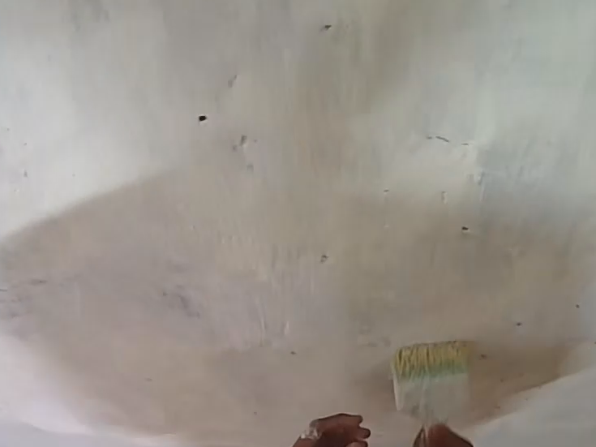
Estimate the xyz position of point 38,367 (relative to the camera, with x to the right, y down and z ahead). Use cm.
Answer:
(-27.8, 14.9, 46.2)

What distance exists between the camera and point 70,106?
0.221 metres

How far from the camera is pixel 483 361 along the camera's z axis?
0.465 m

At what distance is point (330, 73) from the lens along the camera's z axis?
0.708 feet

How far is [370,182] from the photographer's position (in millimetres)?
273

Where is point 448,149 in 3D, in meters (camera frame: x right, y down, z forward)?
(0.078, -0.039, 0.253)

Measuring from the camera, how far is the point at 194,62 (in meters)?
0.208

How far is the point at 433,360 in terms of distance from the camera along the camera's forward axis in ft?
1.397

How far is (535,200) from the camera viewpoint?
0.932 ft

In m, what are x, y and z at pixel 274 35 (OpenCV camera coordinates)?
(-0.011, -0.079, 0.201)

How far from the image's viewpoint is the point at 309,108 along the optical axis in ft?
0.760

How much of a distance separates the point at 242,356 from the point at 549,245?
276mm

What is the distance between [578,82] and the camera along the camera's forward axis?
8.42 inches
